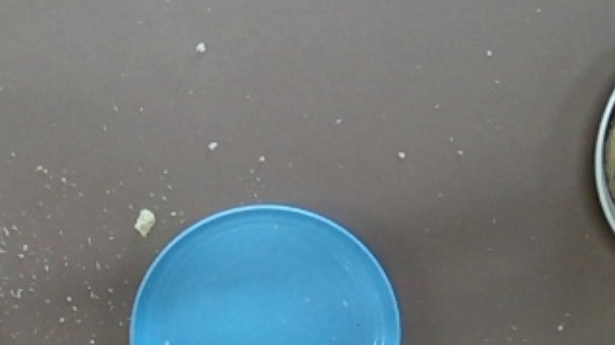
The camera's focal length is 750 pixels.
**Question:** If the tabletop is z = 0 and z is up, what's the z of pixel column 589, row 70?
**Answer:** 0.0 centimeters

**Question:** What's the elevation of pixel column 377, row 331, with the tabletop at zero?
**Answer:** 1.6 centimeters

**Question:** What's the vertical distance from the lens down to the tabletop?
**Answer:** 54.9 centimeters

